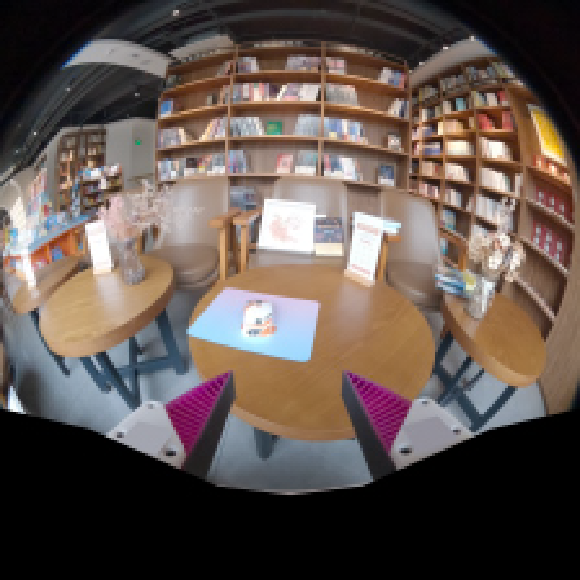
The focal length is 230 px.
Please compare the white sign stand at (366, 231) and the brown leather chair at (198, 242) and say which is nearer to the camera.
the white sign stand
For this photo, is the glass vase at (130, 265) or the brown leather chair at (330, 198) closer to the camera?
the glass vase
